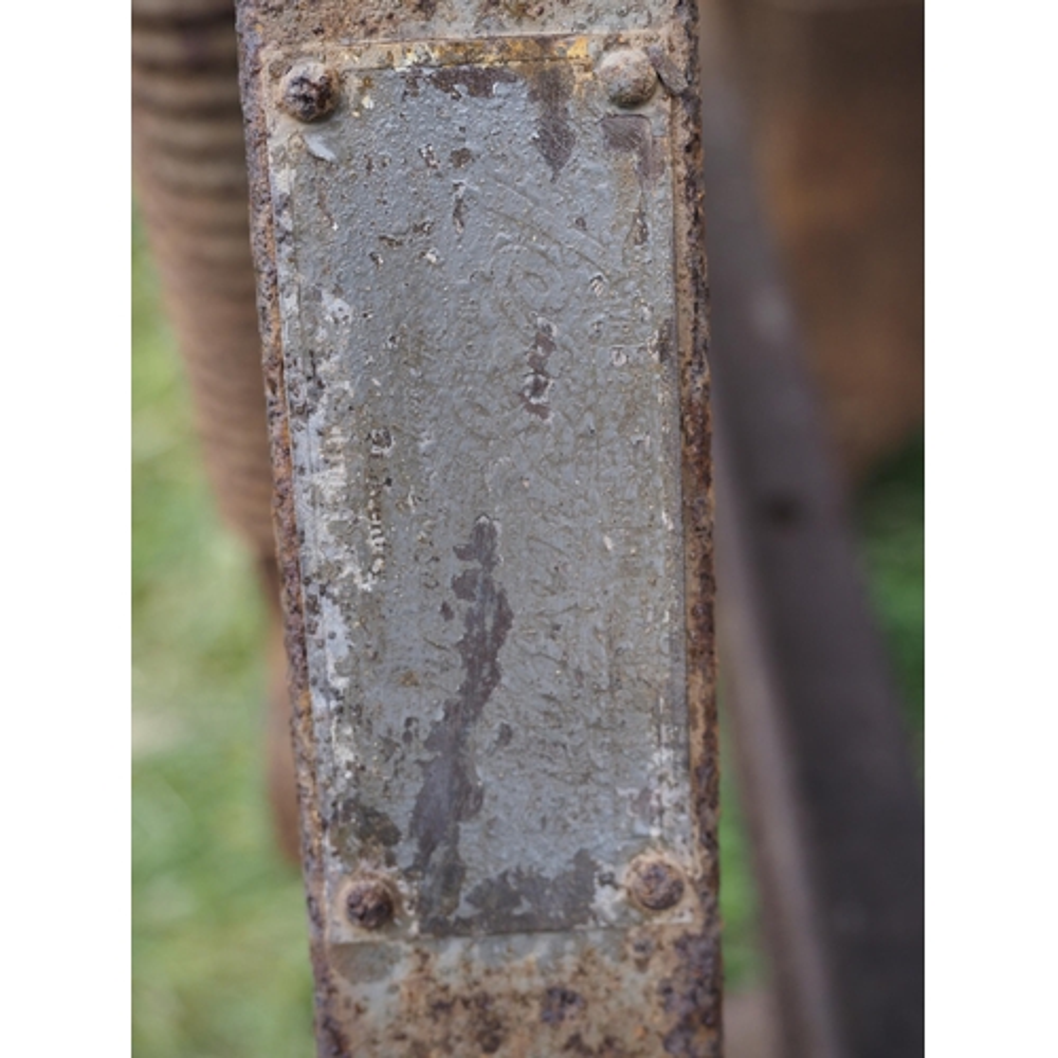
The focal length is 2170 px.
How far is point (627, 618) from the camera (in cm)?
30.4
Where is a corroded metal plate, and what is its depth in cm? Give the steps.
Location: (491, 551)
Opposite edges: (458, 43), (525, 1050)
Size in the image = √((525 - 458)² + (1050 - 43)²) = 1009 px
True size ≈ 14.0 cm
Depth = focal length · true size / size in the image = 2170 · 14.0 / 1009 = 30.1 cm
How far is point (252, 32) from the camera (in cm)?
29.8
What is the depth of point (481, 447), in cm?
29.8
